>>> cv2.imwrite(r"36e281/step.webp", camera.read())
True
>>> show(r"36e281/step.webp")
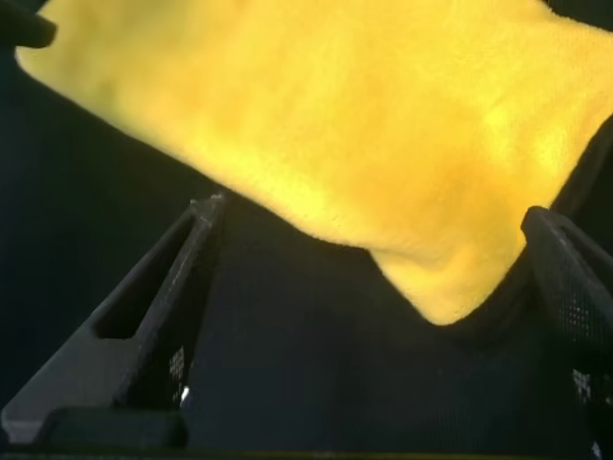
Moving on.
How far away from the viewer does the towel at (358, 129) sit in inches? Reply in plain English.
It's roughly 8.0in from the lens.
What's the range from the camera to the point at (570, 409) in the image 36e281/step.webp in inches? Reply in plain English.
Its depth is about 7.1in.
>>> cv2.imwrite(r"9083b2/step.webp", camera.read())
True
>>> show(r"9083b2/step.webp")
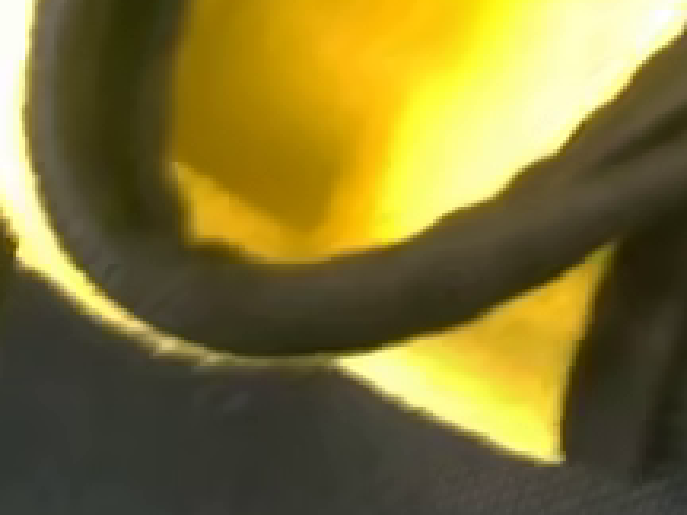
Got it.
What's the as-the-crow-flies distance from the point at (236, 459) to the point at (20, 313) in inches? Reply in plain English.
Best guess: 1.9in.
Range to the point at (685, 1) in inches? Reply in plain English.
The point at (685, 1) sits about 4.4in away.
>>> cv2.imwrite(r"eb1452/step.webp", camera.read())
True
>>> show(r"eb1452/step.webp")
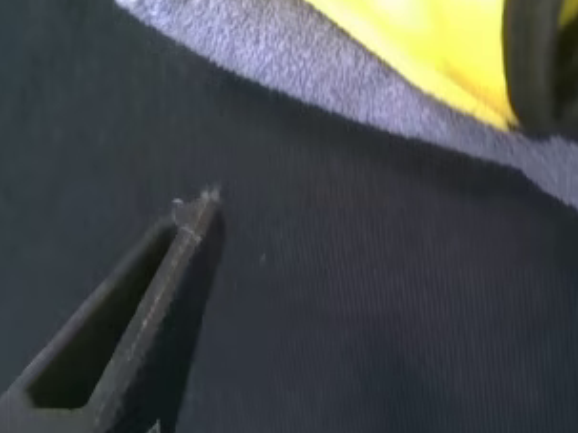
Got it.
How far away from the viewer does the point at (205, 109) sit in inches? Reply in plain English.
It's roughly 9.1in from the lens.
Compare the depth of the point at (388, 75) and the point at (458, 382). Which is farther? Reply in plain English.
The point at (458, 382) is more distant.
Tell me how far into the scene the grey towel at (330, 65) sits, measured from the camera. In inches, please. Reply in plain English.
I'd say 6.8in.
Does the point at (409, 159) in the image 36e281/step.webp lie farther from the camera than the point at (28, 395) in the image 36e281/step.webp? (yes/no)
yes
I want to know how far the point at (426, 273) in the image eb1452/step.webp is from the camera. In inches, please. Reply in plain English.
8.4in.
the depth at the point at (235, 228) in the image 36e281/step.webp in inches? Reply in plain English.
Around 9.1in.
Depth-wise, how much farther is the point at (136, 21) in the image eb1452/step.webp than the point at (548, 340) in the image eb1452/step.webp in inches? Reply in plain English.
The gap is 1.3in.
